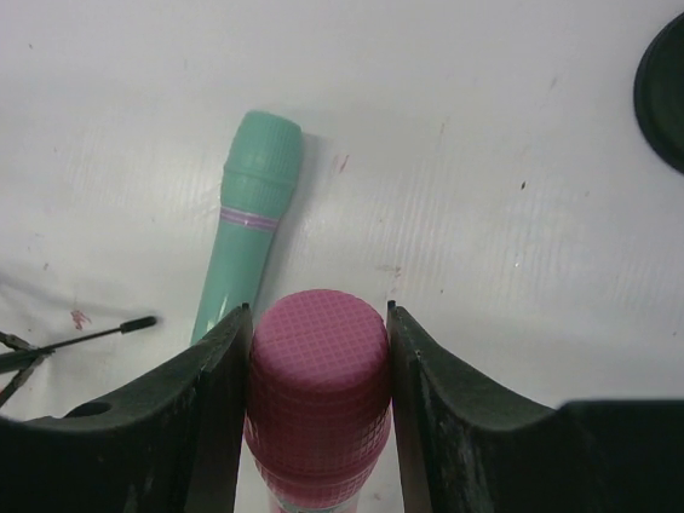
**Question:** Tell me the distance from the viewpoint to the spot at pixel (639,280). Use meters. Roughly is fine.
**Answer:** 0.27 meters

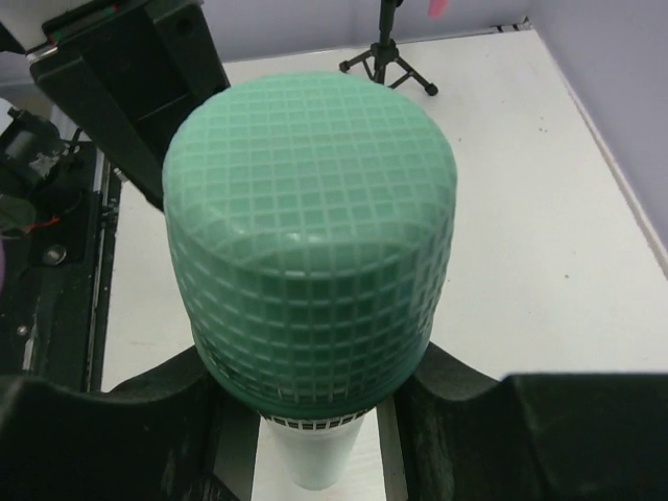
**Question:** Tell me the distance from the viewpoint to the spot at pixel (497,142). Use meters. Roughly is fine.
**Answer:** 0.61 meters

